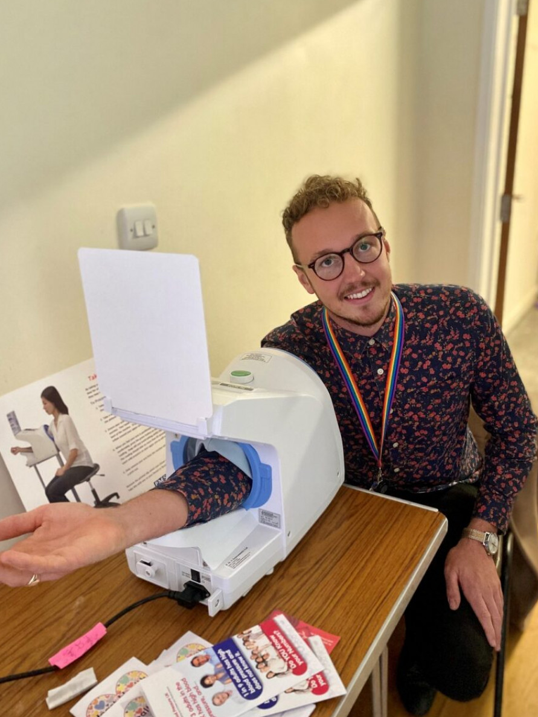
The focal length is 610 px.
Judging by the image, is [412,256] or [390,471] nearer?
[390,471]

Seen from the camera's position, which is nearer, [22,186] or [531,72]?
[22,186]

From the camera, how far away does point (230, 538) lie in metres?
1.00

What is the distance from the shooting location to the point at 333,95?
1.88 meters

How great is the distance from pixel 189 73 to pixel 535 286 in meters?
3.62

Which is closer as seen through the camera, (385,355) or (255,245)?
(385,355)

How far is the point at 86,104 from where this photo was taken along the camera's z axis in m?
1.16

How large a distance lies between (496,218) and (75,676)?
239 centimetres

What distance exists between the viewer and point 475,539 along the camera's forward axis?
1258mm

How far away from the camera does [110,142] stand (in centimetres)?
121

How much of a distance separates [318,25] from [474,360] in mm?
1109

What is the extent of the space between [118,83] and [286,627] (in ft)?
3.43

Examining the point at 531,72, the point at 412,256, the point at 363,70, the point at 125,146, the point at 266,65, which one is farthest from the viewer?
the point at 531,72

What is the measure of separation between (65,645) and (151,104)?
40.9 inches

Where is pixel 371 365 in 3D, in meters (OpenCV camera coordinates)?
(0.22, 0.01, 1.29)

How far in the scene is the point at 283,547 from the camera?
3.38ft

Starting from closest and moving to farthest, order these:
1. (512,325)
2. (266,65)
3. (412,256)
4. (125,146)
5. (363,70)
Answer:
1. (125,146)
2. (266,65)
3. (363,70)
4. (412,256)
5. (512,325)

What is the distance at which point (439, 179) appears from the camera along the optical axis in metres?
2.54

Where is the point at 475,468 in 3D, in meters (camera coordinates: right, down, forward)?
(0.50, 0.27, 1.49)

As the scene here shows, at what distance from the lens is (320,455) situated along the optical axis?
1118 millimetres

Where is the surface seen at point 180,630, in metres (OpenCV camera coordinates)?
(-0.13, 0.41, 0.93)

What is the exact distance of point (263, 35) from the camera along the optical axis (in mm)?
1546

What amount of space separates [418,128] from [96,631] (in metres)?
2.23
